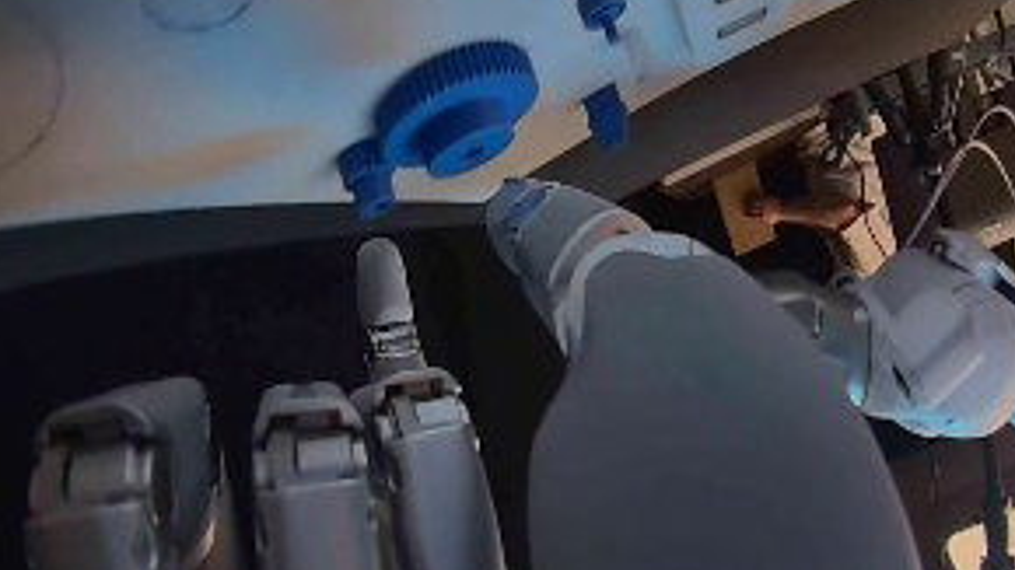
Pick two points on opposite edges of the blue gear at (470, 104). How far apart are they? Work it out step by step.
Actual size ~ 5.7 cm
Edge pixels: (382, 150), (532, 74)
Apparent size = sqrt((532 - 382)**2 + (150 - 74)**2) = 168 px
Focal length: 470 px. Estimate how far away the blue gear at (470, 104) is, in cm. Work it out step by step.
Distance = focal length * actual size / apparent size = 470 * 5.7 / 168 = 15.9 cm
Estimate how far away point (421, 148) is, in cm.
16.4
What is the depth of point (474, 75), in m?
0.143
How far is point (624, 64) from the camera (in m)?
0.203
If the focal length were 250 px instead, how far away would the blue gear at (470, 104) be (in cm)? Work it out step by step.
Distance = focal length * actual size / apparent size = 250 * 5.7 / 168 = 8.5 cm
